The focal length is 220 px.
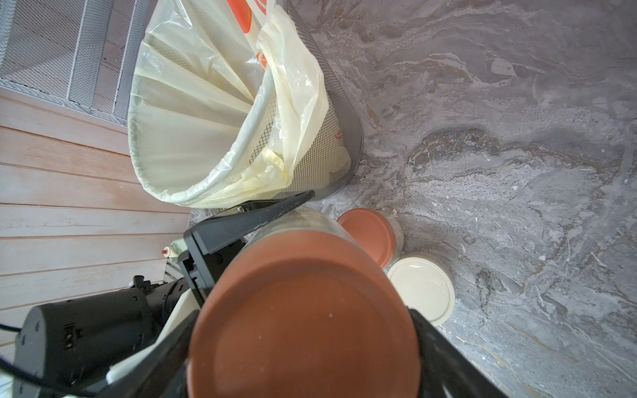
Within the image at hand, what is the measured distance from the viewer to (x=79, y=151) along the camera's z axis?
523 mm

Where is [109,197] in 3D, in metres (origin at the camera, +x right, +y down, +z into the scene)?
(-0.513, 0.003, 0.581)

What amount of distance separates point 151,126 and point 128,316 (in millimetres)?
243

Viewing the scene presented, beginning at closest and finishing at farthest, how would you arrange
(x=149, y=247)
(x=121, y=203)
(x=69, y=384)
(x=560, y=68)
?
(x=69, y=384)
(x=560, y=68)
(x=121, y=203)
(x=149, y=247)

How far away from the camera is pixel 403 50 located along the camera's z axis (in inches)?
15.53

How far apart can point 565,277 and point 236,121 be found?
509 millimetres

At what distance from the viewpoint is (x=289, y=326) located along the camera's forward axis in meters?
0.07

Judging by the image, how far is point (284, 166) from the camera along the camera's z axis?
20.0cm

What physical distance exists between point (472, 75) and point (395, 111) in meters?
0.12

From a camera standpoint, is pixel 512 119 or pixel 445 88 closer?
pixel 512 119

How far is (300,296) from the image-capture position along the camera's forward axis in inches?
2.87

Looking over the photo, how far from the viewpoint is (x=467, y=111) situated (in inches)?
13.18

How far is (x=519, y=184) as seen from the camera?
296 millimetres

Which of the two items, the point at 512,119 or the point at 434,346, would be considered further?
the point at 512,119

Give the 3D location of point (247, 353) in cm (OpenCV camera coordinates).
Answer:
(-1.9, 4.8, 7.3)

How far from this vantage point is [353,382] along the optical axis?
0.07 meters

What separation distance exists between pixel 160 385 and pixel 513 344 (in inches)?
15.78
